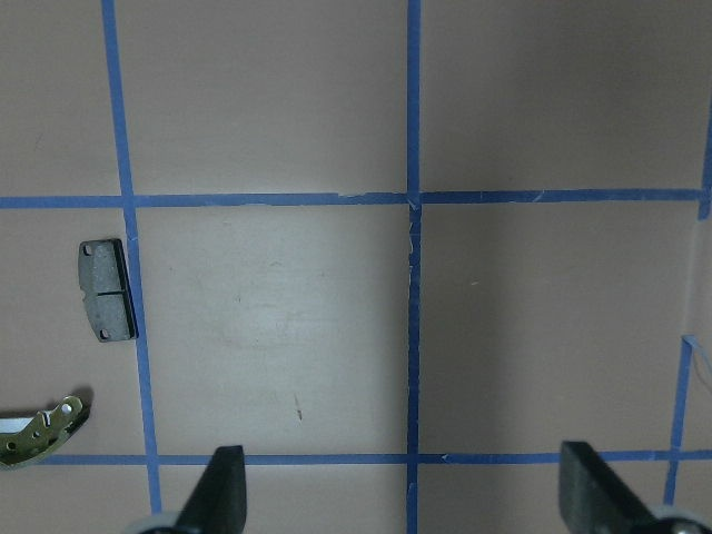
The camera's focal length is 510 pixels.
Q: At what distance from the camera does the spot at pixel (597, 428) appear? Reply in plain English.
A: Around 18.5 inches.
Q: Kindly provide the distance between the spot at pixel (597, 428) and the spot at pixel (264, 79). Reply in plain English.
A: approx 16.7 inches
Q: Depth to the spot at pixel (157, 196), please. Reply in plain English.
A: The depth is 16.9 inches.
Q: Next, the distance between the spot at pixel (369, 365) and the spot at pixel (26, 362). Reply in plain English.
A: Somewhere around 12.1 inches.
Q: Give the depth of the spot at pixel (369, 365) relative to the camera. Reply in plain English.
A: The camera is 18.1 inches from the spot at pixel (369, 365).
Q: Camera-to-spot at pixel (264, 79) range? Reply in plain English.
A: It's 16.2 inches away.
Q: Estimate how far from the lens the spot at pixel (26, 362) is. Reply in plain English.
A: Close to 18.1 inches.
